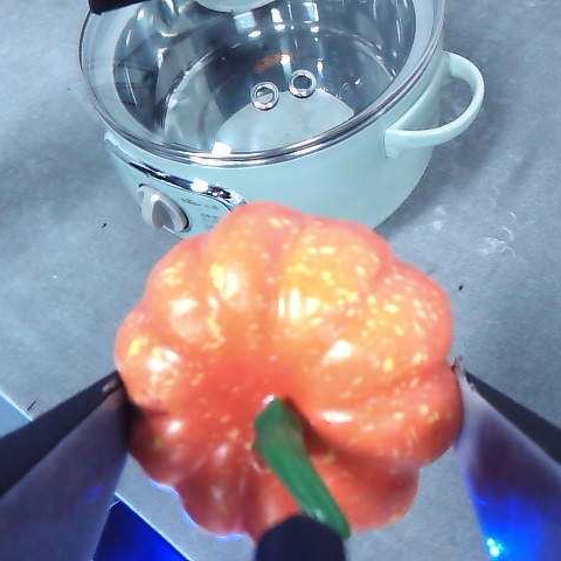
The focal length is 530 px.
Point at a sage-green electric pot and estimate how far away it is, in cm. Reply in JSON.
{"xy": [293, 175], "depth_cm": 30.7}
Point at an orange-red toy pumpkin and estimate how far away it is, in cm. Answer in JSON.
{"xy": [289, 392], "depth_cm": 10.1}
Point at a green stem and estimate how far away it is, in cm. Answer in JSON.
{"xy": [293, 466], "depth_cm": 8.6}
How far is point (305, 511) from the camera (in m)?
0.086
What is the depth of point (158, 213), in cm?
34.7
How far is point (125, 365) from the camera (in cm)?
10.3
